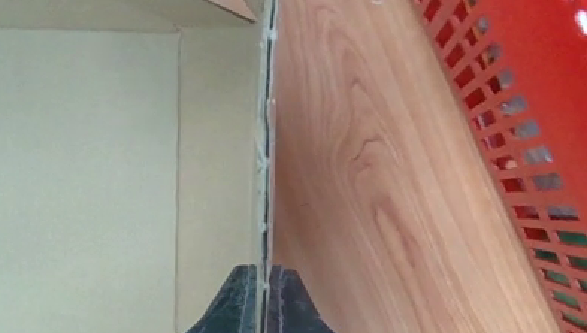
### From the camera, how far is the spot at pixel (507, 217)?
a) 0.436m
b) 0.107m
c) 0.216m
a) 0.436m

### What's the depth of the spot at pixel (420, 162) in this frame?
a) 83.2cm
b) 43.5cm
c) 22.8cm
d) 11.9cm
b) 43.5cm

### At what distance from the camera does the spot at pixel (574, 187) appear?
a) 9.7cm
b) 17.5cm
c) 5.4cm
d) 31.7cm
d) 31.7cm

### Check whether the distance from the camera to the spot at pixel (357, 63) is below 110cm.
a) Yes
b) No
a) Yes

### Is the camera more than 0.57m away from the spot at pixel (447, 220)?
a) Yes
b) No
b) No

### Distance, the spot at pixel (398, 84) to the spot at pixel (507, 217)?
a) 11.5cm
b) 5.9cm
a) 11.5cm

